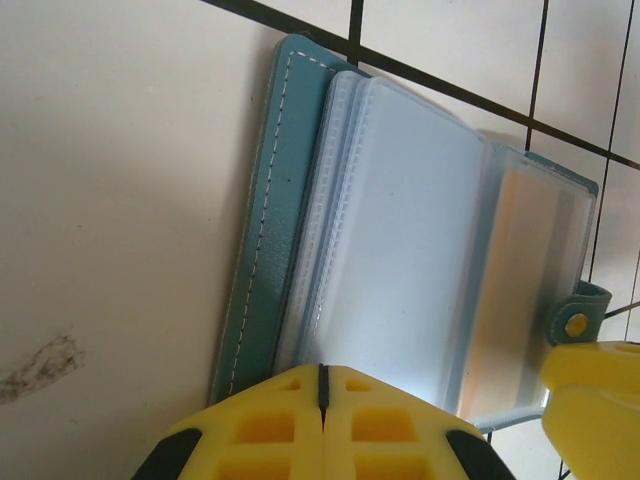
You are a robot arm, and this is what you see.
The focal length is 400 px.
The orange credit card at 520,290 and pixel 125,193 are 0.127 m apart.
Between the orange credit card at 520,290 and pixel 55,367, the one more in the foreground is pixel 55,367.
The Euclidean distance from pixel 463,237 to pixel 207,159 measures 0.075 m.
